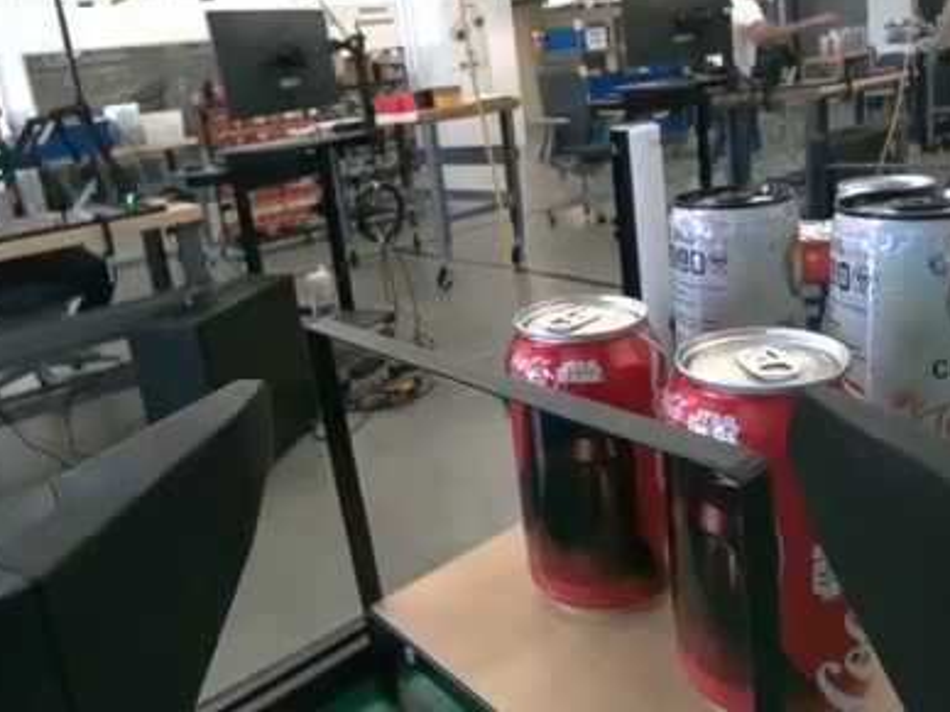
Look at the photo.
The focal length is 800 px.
Q1. How much reach is still needed along the approach axis to get level with the red cola can @ (586, 353)? Reply in plain English.
A1. The approach depth from the fingertips to the red cola can @ (586, 353) is about 0.176 m.

Q2. Relative to where the hand is now, is the red cola can @ (586, 353) left or right? Reply in plain English.
A2. In this image, the red cola can @ (586, 353) sits on the gripper's right.

